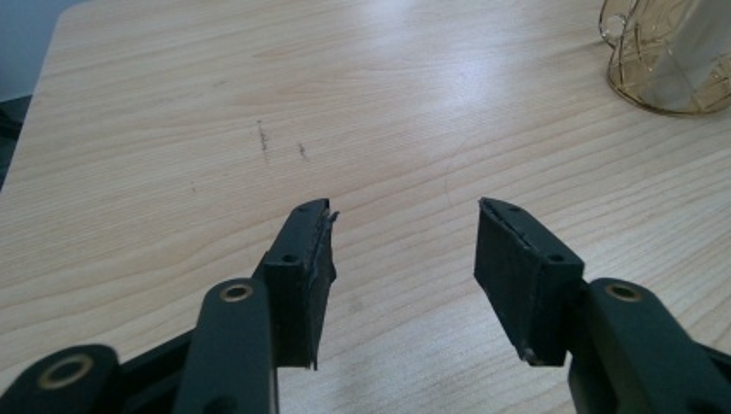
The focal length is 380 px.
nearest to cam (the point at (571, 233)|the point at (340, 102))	point at (571, 233)
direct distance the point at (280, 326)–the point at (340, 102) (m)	0.193
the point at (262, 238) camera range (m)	0.183
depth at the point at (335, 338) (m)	0.151
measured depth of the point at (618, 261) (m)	0.163
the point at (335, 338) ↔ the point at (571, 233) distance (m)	0.118
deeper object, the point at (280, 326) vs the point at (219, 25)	point at (219, 25)
